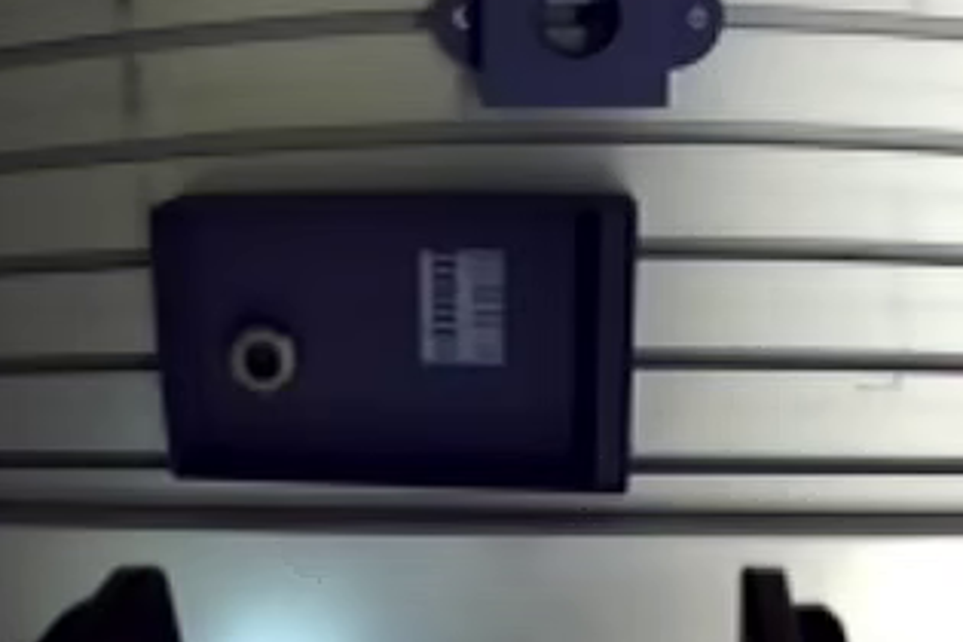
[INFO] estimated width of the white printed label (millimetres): 38
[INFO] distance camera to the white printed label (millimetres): 497
